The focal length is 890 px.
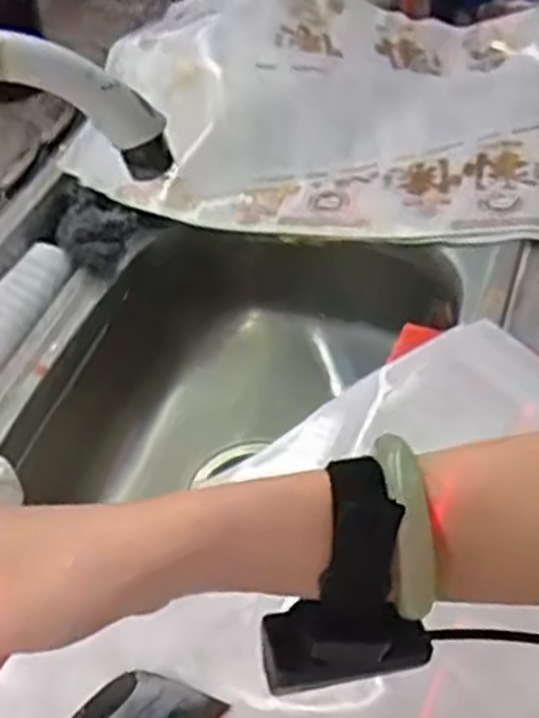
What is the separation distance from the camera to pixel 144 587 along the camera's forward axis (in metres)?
0.336

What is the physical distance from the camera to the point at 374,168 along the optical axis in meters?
0.819

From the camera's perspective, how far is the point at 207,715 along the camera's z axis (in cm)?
43.6

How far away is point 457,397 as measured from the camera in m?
0.589

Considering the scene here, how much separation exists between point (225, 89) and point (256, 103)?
33 mm

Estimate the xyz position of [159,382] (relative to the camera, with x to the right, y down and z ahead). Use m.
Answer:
(-0.105, 0.024, 0.862)

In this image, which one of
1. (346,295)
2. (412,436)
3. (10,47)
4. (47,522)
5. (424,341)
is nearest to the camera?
(47,522)

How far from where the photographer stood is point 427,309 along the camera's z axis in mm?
772

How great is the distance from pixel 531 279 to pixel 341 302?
17.0cm

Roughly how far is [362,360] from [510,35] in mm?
385

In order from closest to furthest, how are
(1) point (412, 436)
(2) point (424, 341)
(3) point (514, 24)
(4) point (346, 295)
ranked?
(1) point (412, 436)
(2) point (424, 341)
(4) point (346, 295)
(3) point (514, 24)

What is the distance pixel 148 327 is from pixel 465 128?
35.4cm

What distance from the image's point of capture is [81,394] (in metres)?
0.855

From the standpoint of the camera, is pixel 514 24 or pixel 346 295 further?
pixel 514 24

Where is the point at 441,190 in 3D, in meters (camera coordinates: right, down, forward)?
(0.147, -0.141, 0.789)

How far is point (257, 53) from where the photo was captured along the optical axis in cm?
86.5

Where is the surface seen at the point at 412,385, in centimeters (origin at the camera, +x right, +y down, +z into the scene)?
(9.5, 1.9, 59.7)

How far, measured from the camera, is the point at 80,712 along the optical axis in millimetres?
445

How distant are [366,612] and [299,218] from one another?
0.468 metres

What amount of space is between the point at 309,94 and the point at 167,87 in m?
0.138

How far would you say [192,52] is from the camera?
33.05 inches

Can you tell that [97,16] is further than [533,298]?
Yes
